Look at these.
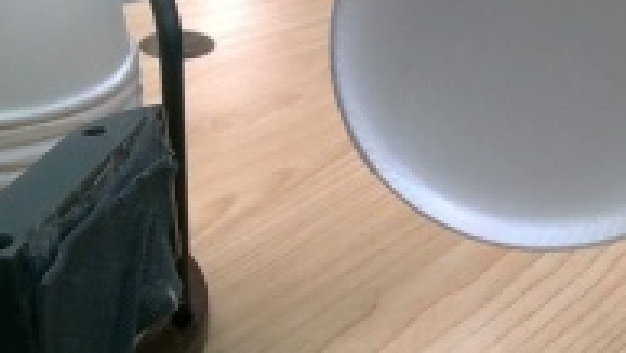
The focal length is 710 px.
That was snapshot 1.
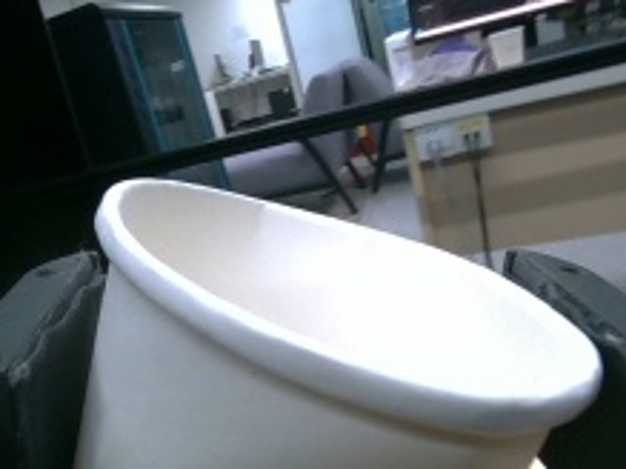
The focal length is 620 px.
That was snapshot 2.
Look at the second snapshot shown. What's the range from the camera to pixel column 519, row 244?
1.58 meters.

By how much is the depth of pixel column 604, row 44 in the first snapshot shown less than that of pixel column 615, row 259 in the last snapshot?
2.07 meters.

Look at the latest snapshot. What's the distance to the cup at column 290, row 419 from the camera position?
0.06 meters.

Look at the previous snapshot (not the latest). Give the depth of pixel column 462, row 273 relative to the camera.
0.30 meters.

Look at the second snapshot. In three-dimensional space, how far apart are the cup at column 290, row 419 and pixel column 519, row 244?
1.61 meters.

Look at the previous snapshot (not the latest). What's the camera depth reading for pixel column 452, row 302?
0.29 meters.

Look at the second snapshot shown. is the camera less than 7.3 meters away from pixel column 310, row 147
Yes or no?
Yes.

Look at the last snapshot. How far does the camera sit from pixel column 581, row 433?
0.08 meters.

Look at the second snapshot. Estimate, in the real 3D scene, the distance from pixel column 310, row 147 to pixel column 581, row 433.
3.38 meters.

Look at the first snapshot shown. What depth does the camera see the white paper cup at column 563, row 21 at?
0.09 meters.

